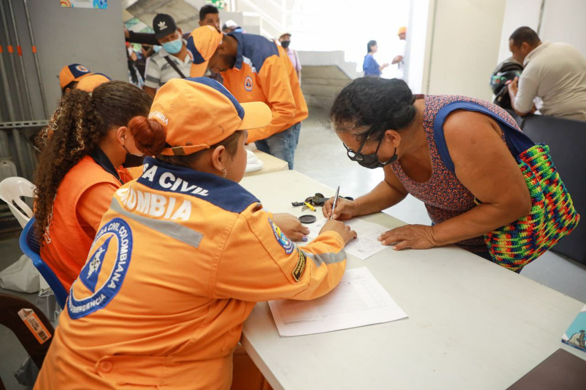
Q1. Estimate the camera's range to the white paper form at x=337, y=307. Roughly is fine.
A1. I'd say 107 cm.

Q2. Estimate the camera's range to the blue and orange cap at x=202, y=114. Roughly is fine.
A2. I'd say 97 cm.

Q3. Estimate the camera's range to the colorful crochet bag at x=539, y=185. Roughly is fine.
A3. I'd say 124 cm.

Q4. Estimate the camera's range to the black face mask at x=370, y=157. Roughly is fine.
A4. I'd say 133 cm.

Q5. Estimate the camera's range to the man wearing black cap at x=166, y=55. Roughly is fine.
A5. I'd say 274 cm.

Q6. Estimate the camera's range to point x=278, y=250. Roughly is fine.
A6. I'd say 97 cm.

